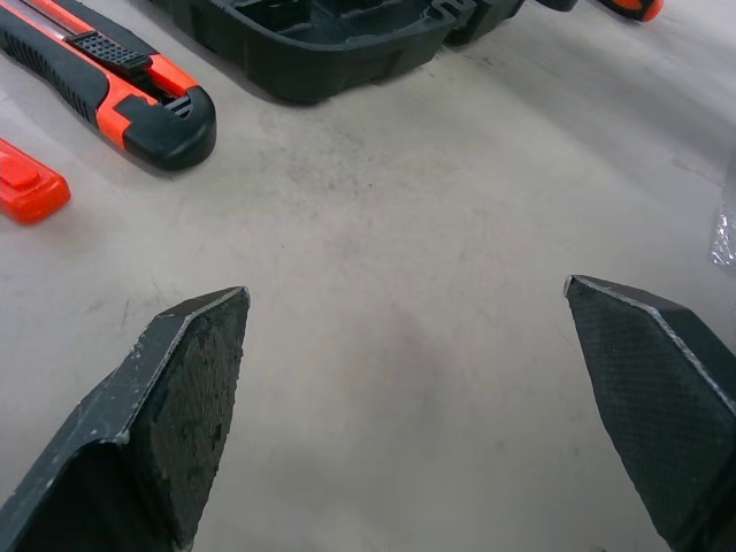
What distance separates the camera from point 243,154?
163mm

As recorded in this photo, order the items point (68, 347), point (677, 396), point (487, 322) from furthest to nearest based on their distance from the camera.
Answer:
point (487, 322)
point (68, 347)
point (677, 396)

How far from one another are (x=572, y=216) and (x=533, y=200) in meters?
0.020

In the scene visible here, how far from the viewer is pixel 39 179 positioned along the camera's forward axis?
0.419ft

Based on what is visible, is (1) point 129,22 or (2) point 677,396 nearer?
(2) point 677,396

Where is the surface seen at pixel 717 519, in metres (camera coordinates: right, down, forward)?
(0.046, 0.032, 0.059)

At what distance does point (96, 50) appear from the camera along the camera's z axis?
0.157 metres

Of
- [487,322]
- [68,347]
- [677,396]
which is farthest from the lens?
[487,322]

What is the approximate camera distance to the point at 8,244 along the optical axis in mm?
121

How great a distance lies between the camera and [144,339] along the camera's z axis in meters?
0.068

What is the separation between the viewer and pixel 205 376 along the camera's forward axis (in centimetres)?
7.5

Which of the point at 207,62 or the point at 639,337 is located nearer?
the point at 639,337

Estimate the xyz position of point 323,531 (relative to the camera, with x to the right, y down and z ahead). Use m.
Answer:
(-0.011, 0.060, 0.105)

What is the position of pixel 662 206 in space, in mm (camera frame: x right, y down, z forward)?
(151, -36, 231)

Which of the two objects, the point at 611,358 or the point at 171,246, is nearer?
the point at 611,358

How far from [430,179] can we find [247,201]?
0.251ft

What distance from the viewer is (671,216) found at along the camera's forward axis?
22.8 centimetres

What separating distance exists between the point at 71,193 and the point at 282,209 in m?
0.063

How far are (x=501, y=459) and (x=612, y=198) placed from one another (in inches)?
6.05

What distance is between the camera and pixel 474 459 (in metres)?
0.126

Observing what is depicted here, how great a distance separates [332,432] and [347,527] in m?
0.023

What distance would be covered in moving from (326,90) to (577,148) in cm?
13.6

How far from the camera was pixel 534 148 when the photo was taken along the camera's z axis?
224 millimetres
